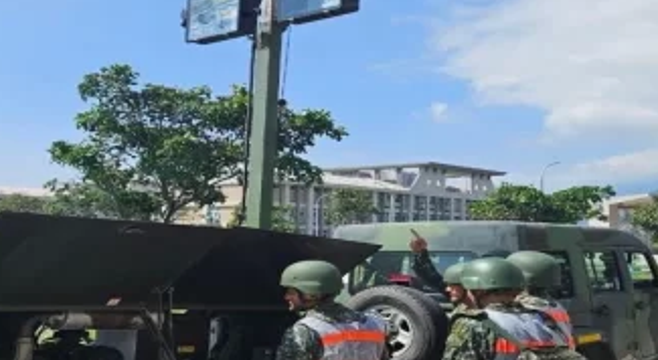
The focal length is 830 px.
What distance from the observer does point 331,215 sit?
7058cm

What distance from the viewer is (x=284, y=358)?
4.00 meters

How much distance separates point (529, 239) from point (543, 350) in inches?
124

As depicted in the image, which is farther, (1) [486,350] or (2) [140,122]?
(2) [140,122]

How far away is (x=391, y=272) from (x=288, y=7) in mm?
3539

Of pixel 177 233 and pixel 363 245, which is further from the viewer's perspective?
pixel 363 245

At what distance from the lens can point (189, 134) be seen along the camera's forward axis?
26644 millimetres

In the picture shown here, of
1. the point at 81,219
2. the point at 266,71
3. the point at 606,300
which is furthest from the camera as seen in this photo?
the point at 266,71

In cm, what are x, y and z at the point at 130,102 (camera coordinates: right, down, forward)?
(-640, -251, 2651)

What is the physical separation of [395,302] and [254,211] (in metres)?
3.98

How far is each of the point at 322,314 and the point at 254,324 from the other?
1496mm

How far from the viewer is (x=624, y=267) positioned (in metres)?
8.17

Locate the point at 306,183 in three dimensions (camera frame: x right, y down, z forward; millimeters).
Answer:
(-726, 99, 26469)

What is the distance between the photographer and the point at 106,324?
4.32m

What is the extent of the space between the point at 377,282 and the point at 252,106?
305 centimetres

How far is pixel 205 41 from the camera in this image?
1025 cm

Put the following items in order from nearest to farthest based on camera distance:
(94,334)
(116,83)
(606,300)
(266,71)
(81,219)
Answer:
(81,219) → (94,334) → (606,300) → (266,71) → (116,83)

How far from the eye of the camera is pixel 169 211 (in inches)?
1068

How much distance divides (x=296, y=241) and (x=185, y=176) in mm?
22293

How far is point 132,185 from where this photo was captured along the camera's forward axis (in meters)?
26.9

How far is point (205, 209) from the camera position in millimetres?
31478

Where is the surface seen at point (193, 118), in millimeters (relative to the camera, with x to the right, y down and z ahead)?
(-4455, -2021, 27053)

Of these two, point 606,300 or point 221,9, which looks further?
point 221,9
